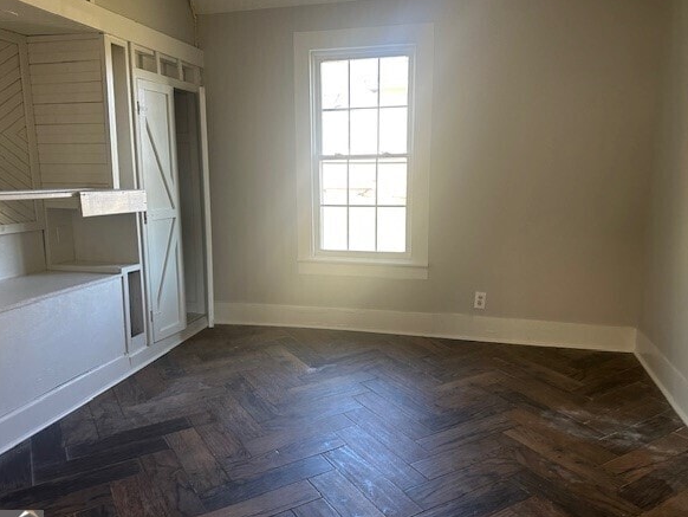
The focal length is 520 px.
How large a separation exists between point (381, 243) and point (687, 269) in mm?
2017

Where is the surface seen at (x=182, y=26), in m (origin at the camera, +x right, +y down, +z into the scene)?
(-1.21, -1.73, 3.84)

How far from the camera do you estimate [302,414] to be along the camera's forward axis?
9.12 ft

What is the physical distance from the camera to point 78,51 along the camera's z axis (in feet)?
9.96

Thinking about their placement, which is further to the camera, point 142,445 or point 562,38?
point 562,38

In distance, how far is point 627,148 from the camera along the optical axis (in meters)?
3.52

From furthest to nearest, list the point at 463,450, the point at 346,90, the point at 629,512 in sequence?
the point at 346,90 > the point at 463,450 > the point at 629,512

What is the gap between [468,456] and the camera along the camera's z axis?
2379 mm

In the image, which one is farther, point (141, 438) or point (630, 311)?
point (630, 311)

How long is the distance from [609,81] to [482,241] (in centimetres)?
135

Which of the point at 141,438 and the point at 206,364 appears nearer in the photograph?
the point at 141,438

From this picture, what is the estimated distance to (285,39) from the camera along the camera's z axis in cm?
393

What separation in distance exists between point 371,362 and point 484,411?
907 millimetres

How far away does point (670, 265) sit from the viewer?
306 centimetres

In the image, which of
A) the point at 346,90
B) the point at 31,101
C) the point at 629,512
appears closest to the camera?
the point at 629,512

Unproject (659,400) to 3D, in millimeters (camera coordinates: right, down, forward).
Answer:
(1762, 793, 2931)

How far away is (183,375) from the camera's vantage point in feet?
10.9

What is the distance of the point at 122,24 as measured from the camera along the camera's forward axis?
10.2 feet

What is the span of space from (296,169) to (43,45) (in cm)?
183

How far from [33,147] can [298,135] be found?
180cm

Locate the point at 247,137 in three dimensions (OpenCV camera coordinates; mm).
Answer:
(-767, -960, 4107)

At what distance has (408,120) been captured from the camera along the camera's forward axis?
152 inches

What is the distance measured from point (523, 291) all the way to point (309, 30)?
2.52 meters
